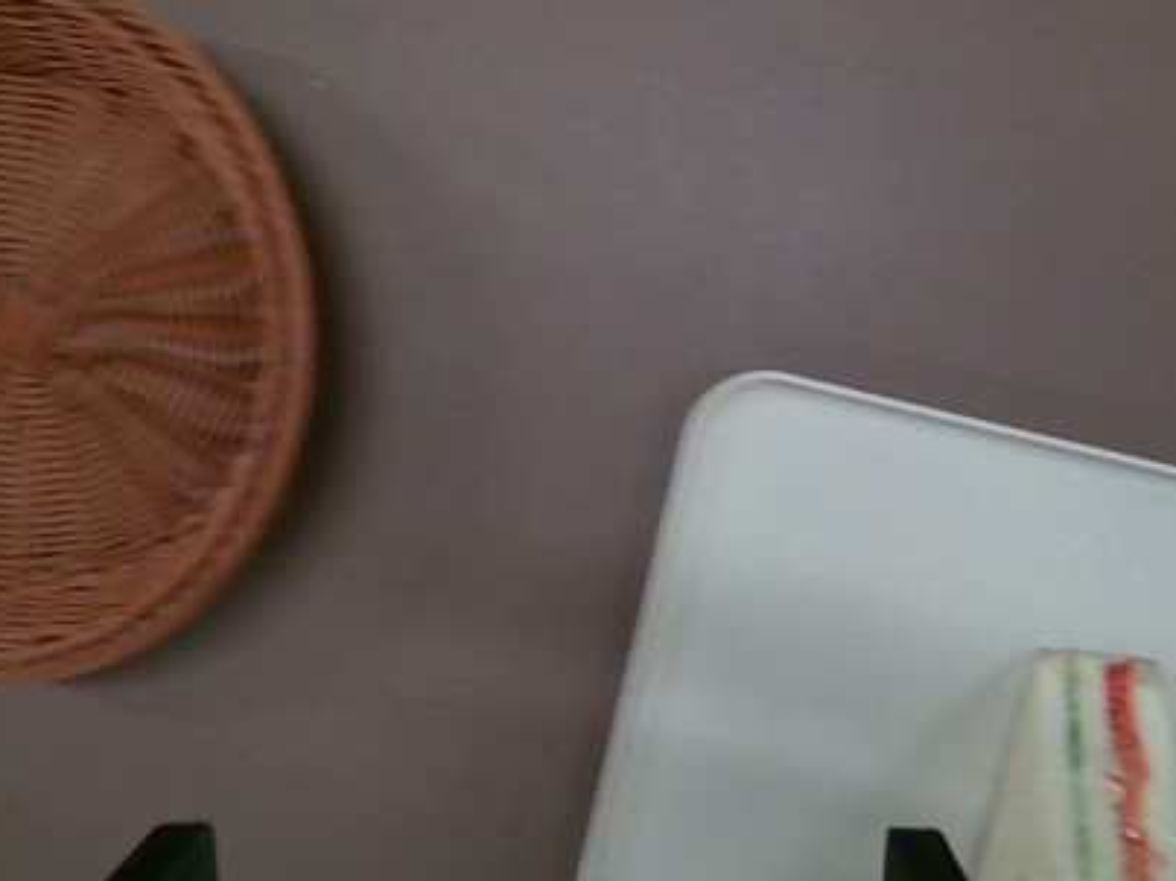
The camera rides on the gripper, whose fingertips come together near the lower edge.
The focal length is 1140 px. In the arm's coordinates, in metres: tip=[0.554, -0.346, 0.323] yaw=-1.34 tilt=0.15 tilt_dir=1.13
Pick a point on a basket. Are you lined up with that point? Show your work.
Basket: pixel (10, 339)
Spot straight below the gripper: (699, 547)
Offset right in the picture ≈ -0.298 m
Offset up in the picture ≈ 0.093 m
Picture right, in the arm's axes = (cos(yaw), sin(yaw)) = (cos(-1.34), sin(-1.34)) = (0.229, -0.973)
Picture up, in the arm's axes = (-sin(yaw), cos(yaw)) = (0.973, 0.229)
Move = offset right × picture right + offset up × picture up = -0.298 × (0.229, -0.973) + 0.093 × (0.973, 0.229) = (0.022, 0.311) m
Goal = tip + move = (0.554, -0.346) + (0.022, 0.311) = (0.576, -0.035) m
Length of the move = √(0.022² + 0.311²) = 0.312 m
Lined up (within 0.02 m)? 0.312 ≥ 0.02, so no
